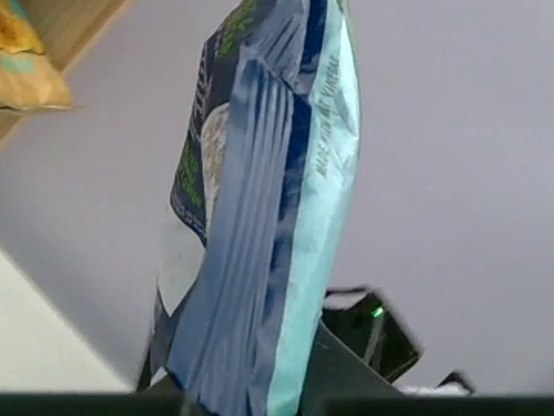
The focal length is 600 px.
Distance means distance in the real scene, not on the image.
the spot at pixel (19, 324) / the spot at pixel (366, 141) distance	50.4 centimetres
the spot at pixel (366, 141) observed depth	81.6 centimetres
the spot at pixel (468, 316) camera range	81.5 centimetres
